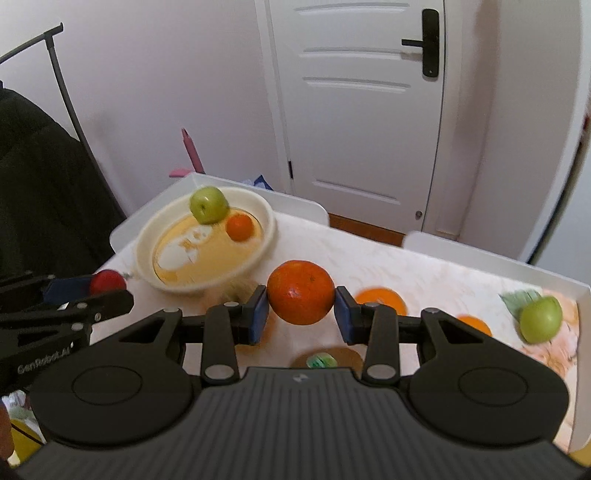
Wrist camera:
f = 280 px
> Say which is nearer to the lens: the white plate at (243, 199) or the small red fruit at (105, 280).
the small red fruit
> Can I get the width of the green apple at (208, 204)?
5.3 cm
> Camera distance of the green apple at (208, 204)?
37.1 cm
